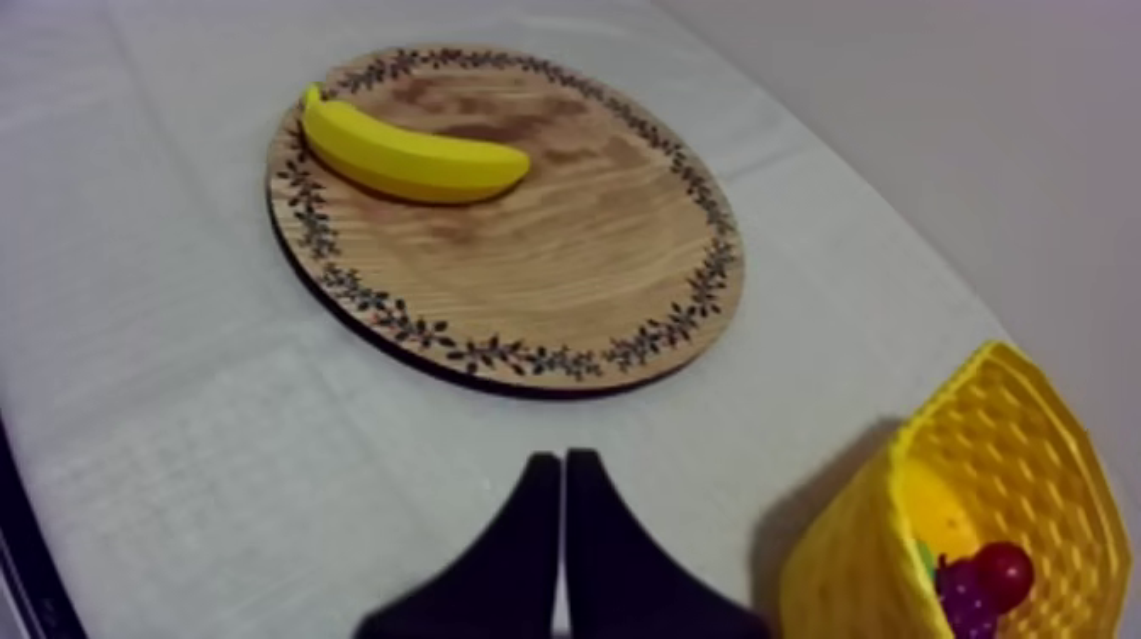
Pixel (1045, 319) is 1.5 inches above the table.
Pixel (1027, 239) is 3.0 inches above the table.
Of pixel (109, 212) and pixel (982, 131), pixel (109, 212) is lower.
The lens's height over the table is 10.2 inches.
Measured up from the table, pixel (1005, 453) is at 2.0 inches.
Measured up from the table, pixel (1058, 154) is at 6.1 inches.
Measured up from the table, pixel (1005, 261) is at 1.7 inches.
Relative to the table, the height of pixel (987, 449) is 1.7 inches.
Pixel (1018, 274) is 1.8 inches above the table.
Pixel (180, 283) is 0.0 inches above the table.
